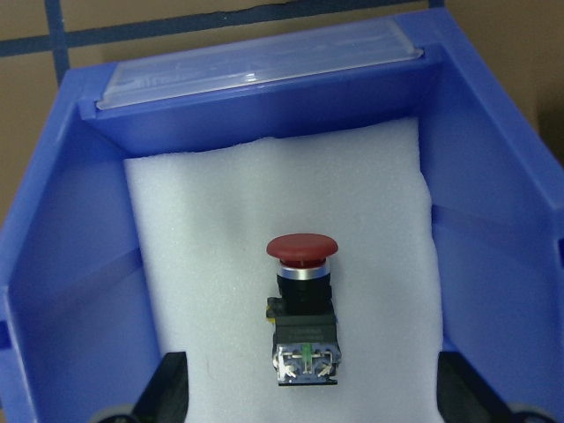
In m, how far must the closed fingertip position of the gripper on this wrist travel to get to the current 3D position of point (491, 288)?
0.083

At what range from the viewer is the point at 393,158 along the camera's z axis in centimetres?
23.4

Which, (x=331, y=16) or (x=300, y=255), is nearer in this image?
(x=300, y=255)

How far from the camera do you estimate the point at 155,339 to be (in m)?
0.246

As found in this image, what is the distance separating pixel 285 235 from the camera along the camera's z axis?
23.2cm

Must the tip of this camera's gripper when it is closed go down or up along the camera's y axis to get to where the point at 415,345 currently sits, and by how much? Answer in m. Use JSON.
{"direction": "down", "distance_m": 0.022}

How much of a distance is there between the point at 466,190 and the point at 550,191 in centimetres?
5.5

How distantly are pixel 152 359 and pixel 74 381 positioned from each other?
0.074 m

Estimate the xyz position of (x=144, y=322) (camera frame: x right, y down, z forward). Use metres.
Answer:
(-0.081, 0.063, 0.235)

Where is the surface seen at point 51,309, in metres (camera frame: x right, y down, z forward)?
(-0.090, 0.037, 0.157)

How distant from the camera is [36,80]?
0.261 meters

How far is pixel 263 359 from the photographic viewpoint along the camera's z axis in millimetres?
250

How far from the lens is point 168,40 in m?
0.257

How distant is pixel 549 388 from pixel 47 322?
0.185m

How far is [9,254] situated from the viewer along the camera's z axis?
0.474ft

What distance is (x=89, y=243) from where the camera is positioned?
0.191 m

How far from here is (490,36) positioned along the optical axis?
255 millimetres

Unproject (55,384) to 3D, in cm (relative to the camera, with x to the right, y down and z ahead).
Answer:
(-8.6, 6.5, 15.4)

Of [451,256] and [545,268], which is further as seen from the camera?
[451,256]

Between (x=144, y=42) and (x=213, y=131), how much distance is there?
0.286 feet

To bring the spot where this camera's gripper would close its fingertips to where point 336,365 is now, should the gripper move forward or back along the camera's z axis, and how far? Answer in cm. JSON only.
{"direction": "forward", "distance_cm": 6.1}

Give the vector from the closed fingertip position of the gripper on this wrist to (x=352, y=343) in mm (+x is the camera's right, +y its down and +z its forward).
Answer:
(29, 22, 88)

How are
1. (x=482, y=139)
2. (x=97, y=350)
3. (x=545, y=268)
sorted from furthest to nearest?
1. (x=97, y=350)
2. (x=482, y=139)
3. (x=545, y=268)

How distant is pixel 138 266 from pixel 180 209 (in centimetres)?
4.1

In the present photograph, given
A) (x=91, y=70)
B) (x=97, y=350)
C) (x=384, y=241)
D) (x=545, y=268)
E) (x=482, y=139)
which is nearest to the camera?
(x=545, y=268)

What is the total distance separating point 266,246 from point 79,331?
0.107 metres

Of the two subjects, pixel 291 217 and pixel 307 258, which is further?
pixel 291 217
